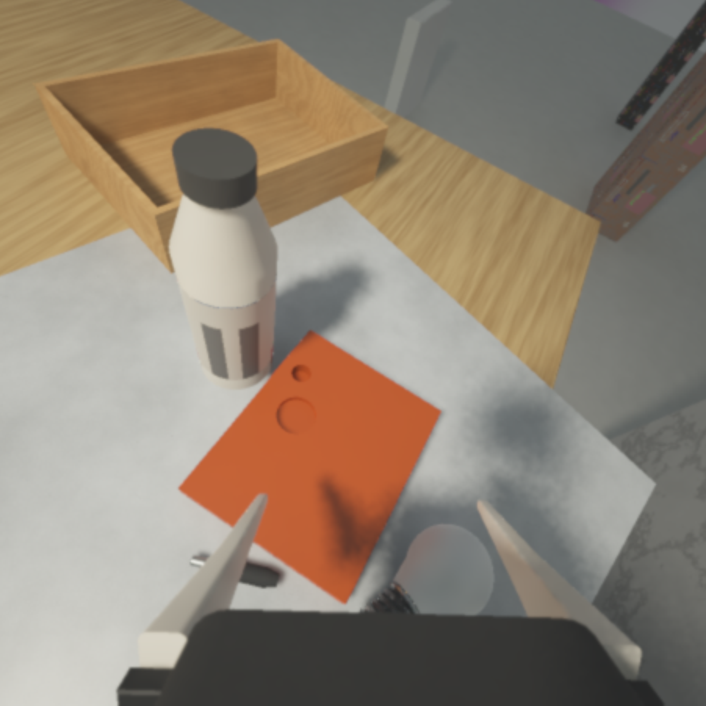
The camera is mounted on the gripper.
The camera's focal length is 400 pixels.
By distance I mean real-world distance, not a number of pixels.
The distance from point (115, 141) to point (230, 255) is 291 millimeters.
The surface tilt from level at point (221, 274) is 70 deg.
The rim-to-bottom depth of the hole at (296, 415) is 5 millimeters.
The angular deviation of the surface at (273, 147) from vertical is 90 deg.
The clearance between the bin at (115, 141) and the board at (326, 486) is 107 millimeters.
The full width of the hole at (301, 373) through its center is 13 millimeters.
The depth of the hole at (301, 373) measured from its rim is 10 millimeters.
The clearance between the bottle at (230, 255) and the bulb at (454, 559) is 139 millimeters.
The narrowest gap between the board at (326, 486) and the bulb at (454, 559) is 7 millimeters.
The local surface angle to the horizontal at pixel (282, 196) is 90 deg.
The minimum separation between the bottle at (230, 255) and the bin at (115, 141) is 65 millimeters.
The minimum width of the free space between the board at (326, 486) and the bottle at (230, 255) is 6 millimeters.
